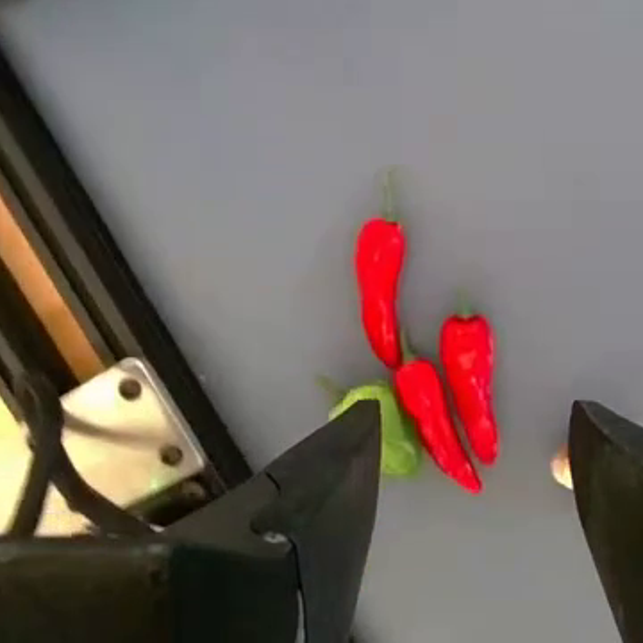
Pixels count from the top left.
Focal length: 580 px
Input: Does the end effector need a leftward or rightward shift to align with the red chili at x=465, y=333?
Output: Right
Input: State the lateral offset of the small green pepper with respect to the gripper tips.
Output: Left: 14 mm
Input: Measure how far the small green pepper sits above or below the gripper's centerline in the wrist view.
Output: Down: 61 mm
Input: Estimate how much forward motion is left before the fingertips come level with the red chili at x=465, y=333.
Output: 101 mm
Input: Tell me the distance from the viewpoint to the small green pepper.
Output: 225 mm
